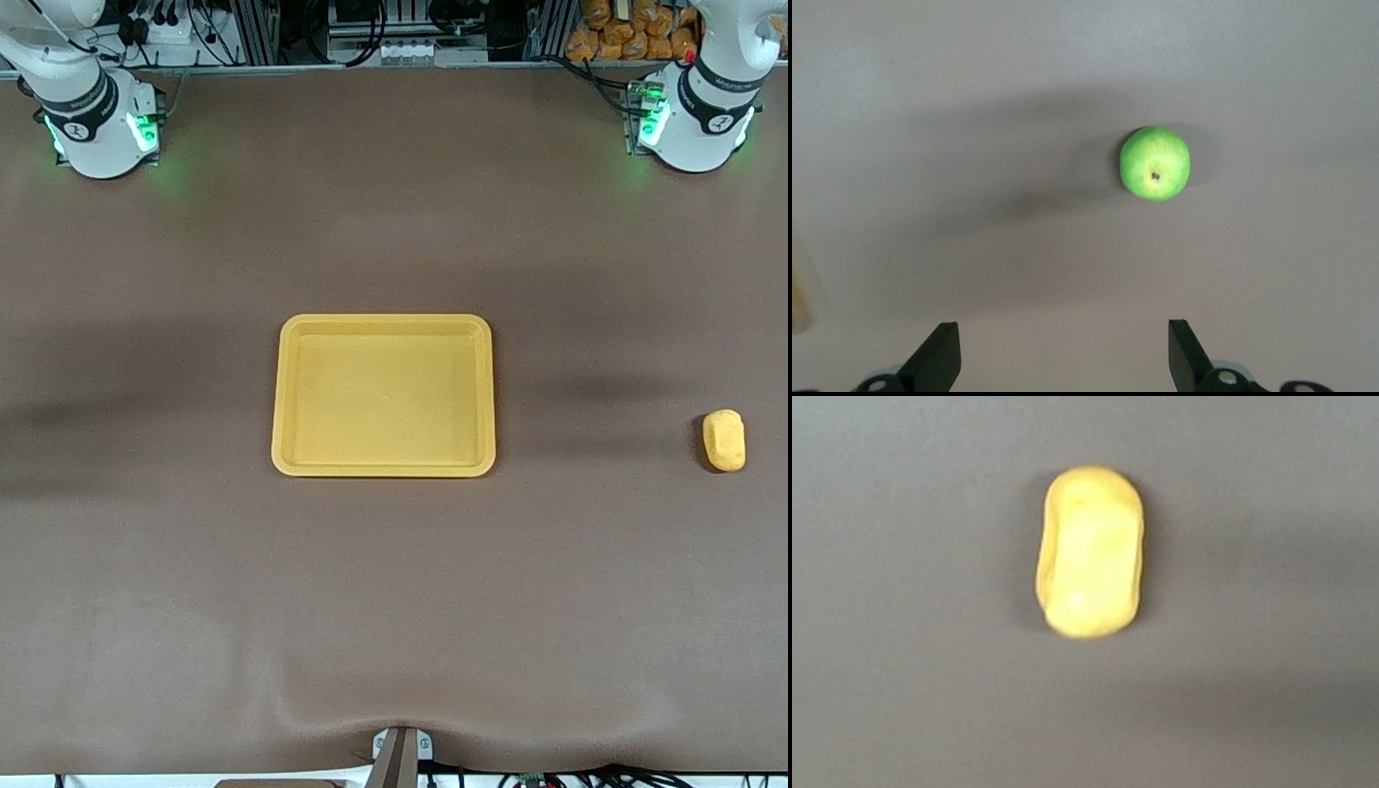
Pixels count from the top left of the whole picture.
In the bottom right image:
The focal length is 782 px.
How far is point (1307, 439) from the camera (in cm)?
43.1
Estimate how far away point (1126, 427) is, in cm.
43.1
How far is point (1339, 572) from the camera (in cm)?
44.7
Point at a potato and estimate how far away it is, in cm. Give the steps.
Pixel: (1098, 553)
Edges: (1086, 638), (1094, 464)
Apparent size = √((1094 − 1086)² + (638 − 464)²) = 174 px
Real size ≈ 9.2 cm
Distance = focal length × real size ÷ apparent size = 782 × 9.2 ÷ 174 = 41.3 cm
